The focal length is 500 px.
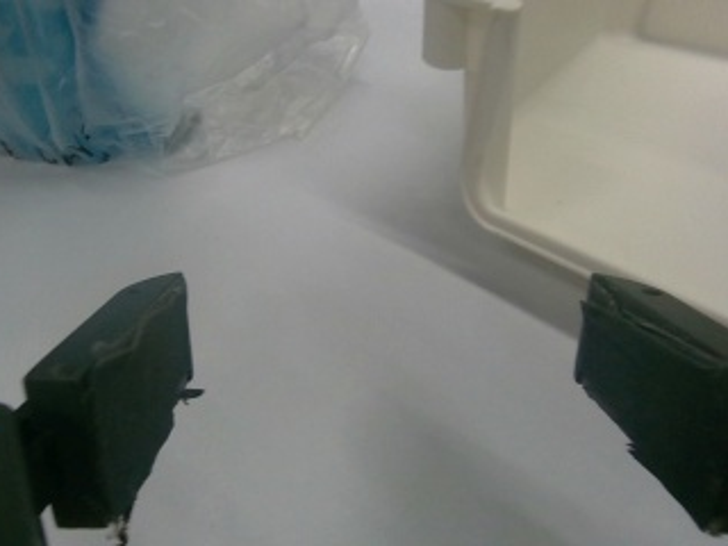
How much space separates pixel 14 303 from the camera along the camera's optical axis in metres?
0.177

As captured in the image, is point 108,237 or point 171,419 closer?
point 171,419

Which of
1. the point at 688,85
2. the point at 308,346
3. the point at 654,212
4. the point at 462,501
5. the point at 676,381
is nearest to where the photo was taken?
the point at 676,381

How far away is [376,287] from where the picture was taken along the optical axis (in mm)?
175

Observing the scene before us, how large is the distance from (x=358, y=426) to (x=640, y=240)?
0.124 metres

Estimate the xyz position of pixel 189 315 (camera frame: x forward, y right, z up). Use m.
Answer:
(0.171, -0.061, -0.015)

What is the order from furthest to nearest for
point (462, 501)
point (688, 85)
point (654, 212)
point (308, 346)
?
point (688, 85)
point (654, 212)
point (308, 346)
point (462, 501)

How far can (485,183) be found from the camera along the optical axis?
0.162 m

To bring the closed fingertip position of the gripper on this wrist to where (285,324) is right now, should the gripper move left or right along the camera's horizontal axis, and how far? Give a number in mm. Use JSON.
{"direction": "left", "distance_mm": 30}

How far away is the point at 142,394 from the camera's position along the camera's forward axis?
0.243ft

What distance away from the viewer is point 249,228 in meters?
0.197

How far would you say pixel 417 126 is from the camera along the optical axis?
238mm

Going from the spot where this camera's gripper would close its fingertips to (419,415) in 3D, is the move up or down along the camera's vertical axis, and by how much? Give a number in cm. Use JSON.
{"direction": "down", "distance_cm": 3.3}

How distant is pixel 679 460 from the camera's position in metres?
0.074

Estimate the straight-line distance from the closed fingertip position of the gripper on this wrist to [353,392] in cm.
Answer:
4.7

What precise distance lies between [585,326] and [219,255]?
13.8 centimetres

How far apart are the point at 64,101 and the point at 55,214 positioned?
0.049m

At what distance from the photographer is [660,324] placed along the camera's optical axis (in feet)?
0.254

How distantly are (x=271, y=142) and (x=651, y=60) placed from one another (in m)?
0.201

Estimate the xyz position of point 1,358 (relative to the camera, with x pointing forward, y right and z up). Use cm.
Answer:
(16.2, -12.5, -2.9)

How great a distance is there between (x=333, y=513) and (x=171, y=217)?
0.135 metres

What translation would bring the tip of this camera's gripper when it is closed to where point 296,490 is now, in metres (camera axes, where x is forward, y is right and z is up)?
(0.020, -0.022, -0.050)

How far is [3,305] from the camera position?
0.177 meters

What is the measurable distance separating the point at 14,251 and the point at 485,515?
0.200 m

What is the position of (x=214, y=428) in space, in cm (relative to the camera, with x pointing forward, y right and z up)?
(14.4, -4.4, -4.6)

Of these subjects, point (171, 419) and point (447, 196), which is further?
point (447, 196)

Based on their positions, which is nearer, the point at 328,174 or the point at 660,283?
the point at 660,283
